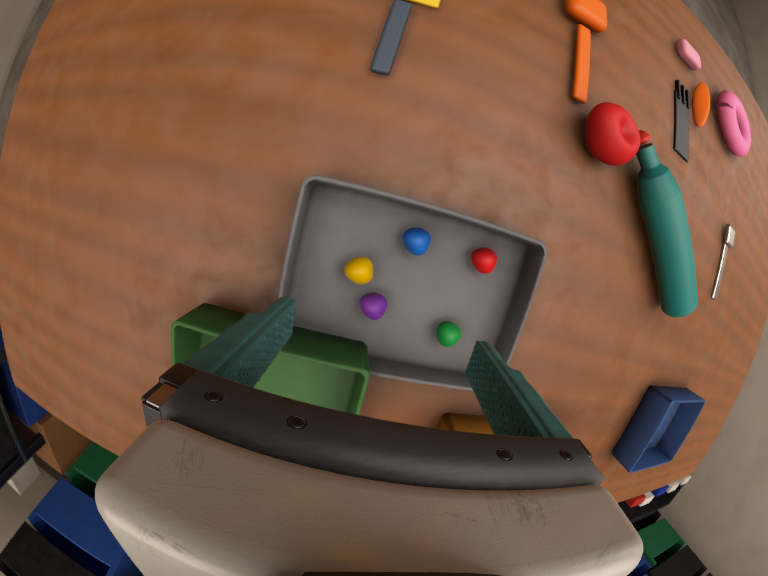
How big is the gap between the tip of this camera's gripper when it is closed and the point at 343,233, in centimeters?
10.2

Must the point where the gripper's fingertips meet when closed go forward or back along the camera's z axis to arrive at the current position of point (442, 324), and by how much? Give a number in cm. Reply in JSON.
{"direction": "forward", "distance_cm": 7.3}

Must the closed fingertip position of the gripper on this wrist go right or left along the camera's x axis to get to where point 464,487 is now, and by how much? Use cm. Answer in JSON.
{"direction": "right", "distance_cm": 1.7}

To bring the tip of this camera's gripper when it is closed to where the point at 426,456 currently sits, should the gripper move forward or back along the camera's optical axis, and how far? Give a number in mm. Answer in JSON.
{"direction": "back", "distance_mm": 122}

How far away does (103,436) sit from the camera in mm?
280

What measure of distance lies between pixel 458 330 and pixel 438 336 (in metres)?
0.018

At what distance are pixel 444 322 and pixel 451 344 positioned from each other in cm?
2.0

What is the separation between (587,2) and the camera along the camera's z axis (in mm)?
179

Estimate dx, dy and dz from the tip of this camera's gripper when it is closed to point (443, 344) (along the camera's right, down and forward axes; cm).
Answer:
(5.0, 1.7, 7.3)

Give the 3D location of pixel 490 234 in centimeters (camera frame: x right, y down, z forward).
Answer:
(9.1, -4.6, 25.3)

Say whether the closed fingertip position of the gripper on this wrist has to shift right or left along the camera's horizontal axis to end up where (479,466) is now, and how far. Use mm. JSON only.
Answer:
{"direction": "right", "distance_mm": 21}

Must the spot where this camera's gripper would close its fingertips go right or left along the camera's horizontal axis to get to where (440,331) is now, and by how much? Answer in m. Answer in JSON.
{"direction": "right", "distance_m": 0.047}

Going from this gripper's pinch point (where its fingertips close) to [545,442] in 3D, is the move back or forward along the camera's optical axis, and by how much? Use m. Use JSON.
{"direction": "back", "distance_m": 0.112}

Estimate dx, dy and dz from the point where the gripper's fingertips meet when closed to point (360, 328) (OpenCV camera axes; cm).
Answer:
(-2.0, 0.4, 8.1)

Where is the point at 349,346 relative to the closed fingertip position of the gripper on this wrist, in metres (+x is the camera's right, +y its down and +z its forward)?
(-0.028, 0.017, 0.066)

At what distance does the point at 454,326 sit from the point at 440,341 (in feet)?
0.057

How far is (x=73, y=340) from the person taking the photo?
0.245 meters

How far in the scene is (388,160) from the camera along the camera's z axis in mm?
237

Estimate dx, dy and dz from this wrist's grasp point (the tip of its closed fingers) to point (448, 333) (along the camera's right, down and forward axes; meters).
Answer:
(0.053, 0.007, 0.067)

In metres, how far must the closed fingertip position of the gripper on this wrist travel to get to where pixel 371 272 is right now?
0.070
